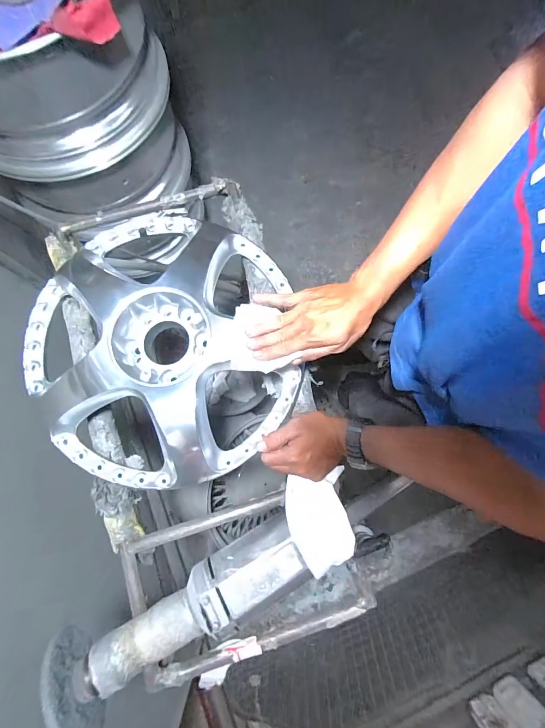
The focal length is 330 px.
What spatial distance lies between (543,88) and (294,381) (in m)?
0.39

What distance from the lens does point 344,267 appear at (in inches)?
52.47

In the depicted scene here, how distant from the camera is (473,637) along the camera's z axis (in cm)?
107.7

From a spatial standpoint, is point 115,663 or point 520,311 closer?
point 520,311

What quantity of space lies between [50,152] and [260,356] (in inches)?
23.02

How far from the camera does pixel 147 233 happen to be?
0.54 meters

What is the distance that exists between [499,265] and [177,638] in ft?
1.74

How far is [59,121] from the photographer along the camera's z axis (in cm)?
59.4

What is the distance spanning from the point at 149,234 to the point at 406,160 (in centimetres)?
128.4

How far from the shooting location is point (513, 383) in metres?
0.24

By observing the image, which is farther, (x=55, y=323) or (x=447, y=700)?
(x=447, y=700)

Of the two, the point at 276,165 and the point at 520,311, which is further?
the point at 276,165

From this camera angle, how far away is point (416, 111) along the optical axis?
4.694 ft

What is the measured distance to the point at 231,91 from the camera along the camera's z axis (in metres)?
1.48

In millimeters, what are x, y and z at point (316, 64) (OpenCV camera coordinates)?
(194, -1321, 1452)

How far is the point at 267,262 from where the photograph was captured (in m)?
0.54

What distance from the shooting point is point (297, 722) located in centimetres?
100.8

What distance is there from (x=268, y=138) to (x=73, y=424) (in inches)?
57.66

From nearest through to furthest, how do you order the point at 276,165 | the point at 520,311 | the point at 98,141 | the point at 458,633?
the point at 520,311, the point at 98,141, the point at 458,633, the point at 276,165

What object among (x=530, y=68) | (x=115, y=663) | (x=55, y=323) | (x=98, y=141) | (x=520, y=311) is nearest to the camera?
(x=520, y=311)

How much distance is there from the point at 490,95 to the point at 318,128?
134.0 cm

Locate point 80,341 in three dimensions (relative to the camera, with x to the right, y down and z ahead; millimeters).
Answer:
(-305, -35, 522)

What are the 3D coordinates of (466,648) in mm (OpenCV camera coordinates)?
(629, 919, 1064)
